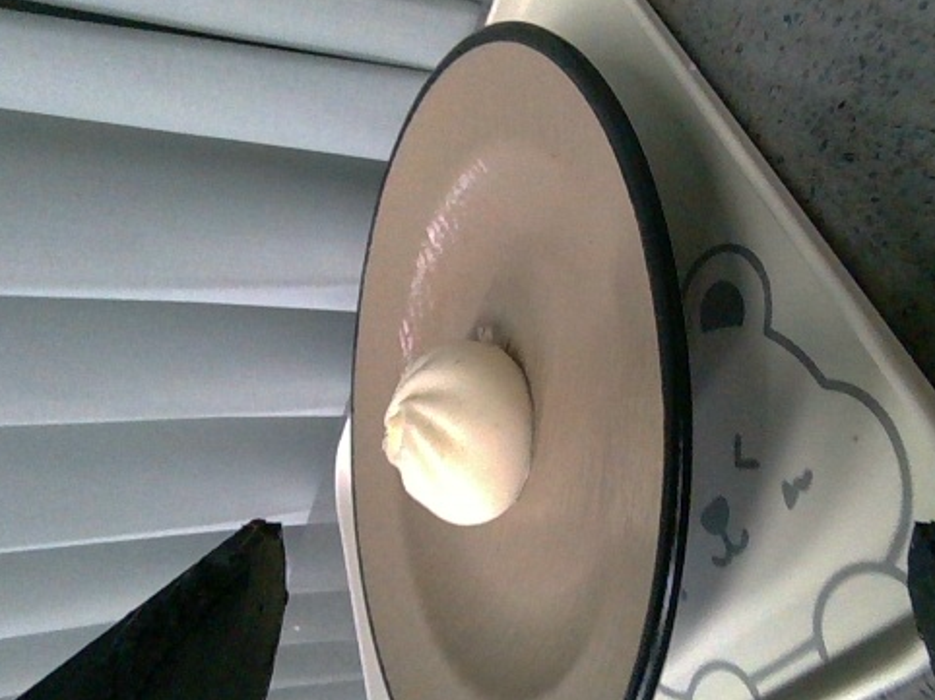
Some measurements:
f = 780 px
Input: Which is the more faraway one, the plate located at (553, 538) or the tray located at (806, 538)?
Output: The plate.
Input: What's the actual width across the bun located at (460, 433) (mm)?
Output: About 46mm across.
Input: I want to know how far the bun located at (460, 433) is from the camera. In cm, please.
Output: Roughly 22cm.
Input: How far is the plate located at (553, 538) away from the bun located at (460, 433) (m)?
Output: It comes to 0.04m.
